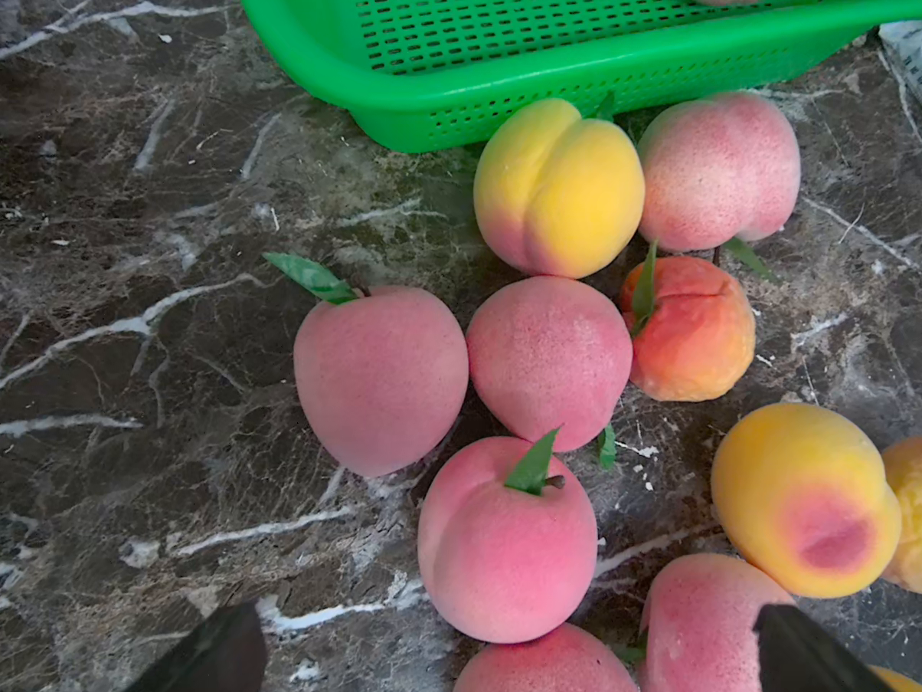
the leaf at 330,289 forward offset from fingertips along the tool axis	14.1 centimeters
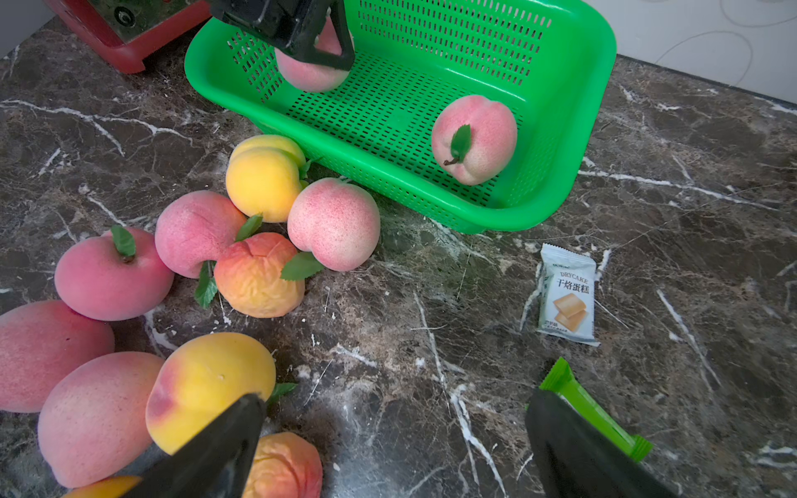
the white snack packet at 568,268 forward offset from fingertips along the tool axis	17.3 centimeters
